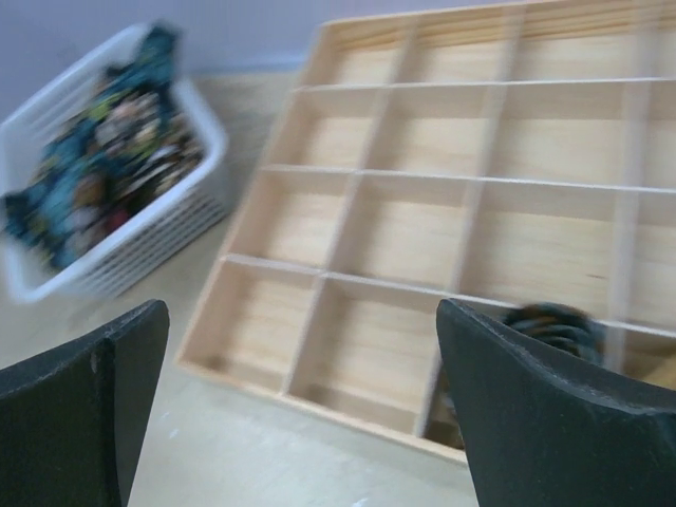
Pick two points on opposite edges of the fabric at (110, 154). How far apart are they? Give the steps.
True size ≈ 23.2 cm
Edges: (16, 240), (171, 99)
Apparent size = sqrt((171 - 16)^2 + (240 - 99)^2) = 210 px
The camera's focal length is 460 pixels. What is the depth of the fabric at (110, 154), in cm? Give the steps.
Distance from the camera = focal length * true size / apparent size = 460 * 23.2 / 210 = 50.8 cm
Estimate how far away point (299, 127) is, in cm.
52.9
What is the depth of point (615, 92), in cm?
38.9
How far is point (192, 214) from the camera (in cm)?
49.1
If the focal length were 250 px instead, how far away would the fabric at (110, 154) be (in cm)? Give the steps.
Distance from the camera = focal length * true size / apparent size = 250 * 23.2 / 210 = 27.6 cm
